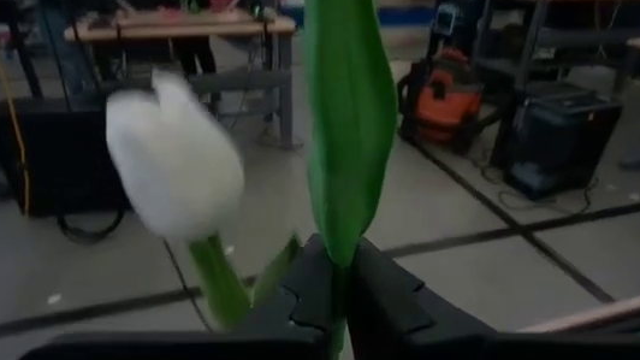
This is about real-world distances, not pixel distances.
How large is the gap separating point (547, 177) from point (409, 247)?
102.5 centimetres

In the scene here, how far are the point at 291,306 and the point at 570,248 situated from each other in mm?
2296

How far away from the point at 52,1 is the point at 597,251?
3.285 metres

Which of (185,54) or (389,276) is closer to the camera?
(389,276)

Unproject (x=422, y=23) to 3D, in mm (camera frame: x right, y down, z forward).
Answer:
(1518, -2309, 5833)

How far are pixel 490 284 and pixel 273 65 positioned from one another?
75.59 inches

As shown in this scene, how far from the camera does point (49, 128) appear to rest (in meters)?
1.759

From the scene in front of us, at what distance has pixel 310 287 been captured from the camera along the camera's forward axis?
72 millimetres

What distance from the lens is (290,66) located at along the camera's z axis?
106.01 inches

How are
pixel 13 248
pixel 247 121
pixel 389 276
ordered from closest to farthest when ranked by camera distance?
pixel 389 276 → pixel 13 248 → pixel 247 121

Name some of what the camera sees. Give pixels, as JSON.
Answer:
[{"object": "white-budded artificial tulip", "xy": [175, 160]}]

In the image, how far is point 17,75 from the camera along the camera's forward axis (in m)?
2.862

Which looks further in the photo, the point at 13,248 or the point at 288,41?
the point at 288,41

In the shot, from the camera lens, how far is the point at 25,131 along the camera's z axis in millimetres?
1731

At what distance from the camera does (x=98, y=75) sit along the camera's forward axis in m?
2.229

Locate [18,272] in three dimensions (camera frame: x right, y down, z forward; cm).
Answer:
(-132.4, 40.7, 164.3)

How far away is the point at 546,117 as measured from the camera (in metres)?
2.193

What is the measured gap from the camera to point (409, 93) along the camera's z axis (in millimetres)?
3074
